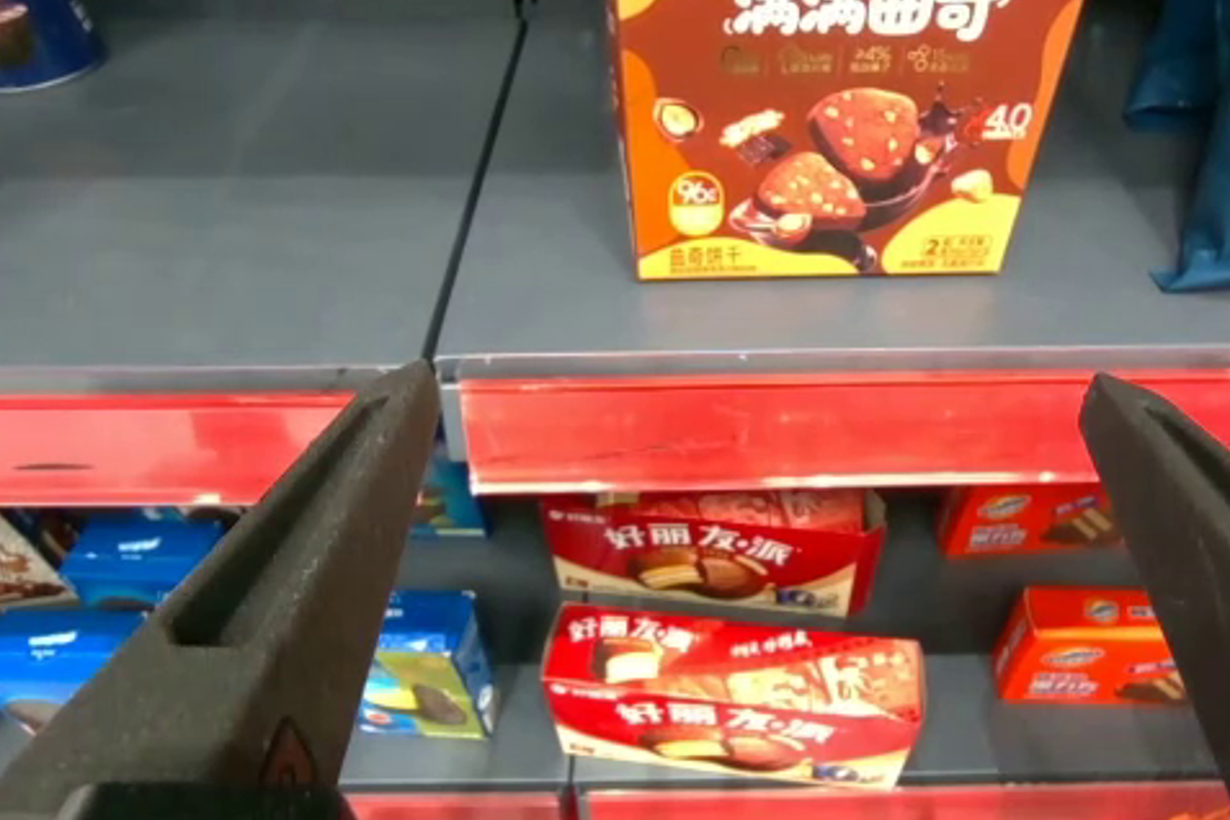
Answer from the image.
Assuming the brown box at (839, 81) stays put, should the orange-brown box at (689, 692) be carried down or up in the picture to reach it?
Up
quick depth q: does the orange-brown box at (689, 692) need to go farther from the cam or closer to the cam to get to the brown box at (839, 81)?
Closer
For horizontal centring in the photo, must the brown box at (839, 81) travel left or right?
Left
